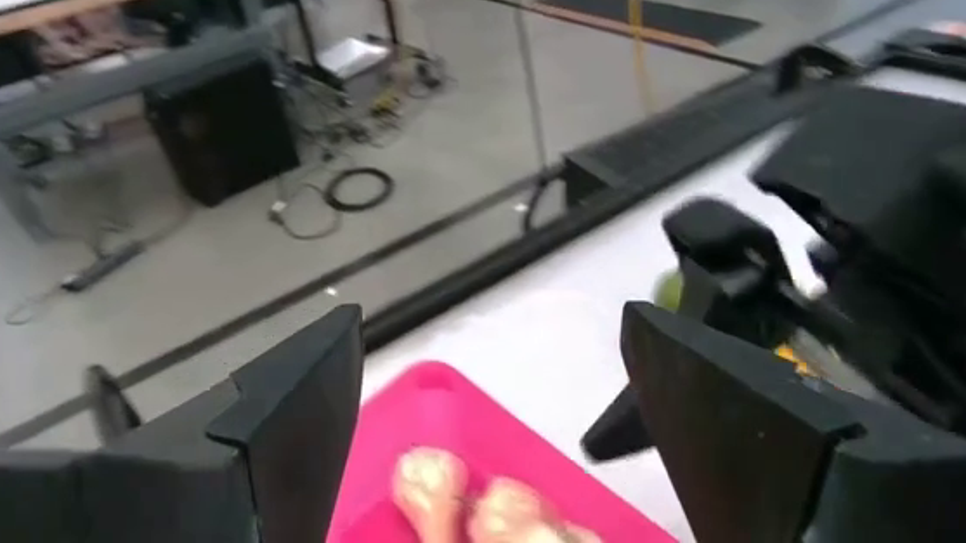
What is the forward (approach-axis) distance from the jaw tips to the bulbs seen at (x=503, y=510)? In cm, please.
10.8cm

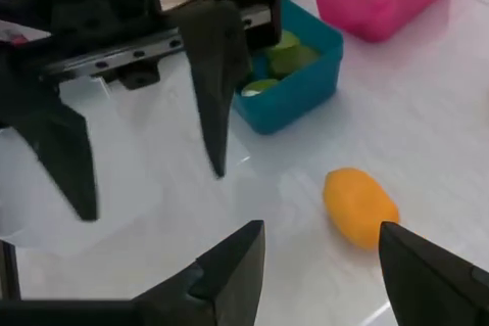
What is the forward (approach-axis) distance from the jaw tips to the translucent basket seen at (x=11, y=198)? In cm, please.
19.8cm

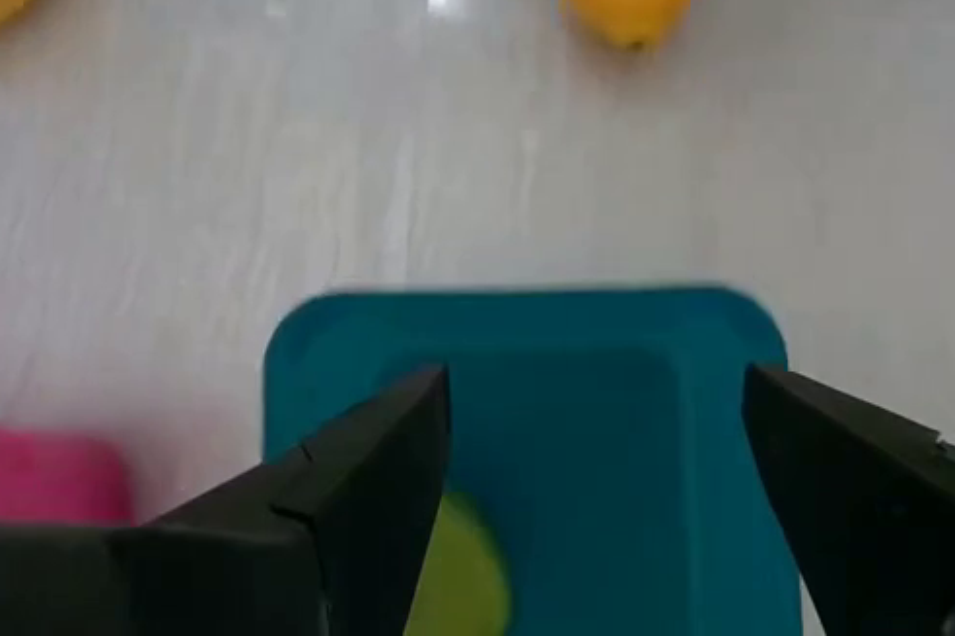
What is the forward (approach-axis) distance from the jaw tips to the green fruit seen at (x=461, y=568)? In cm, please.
3.3cm

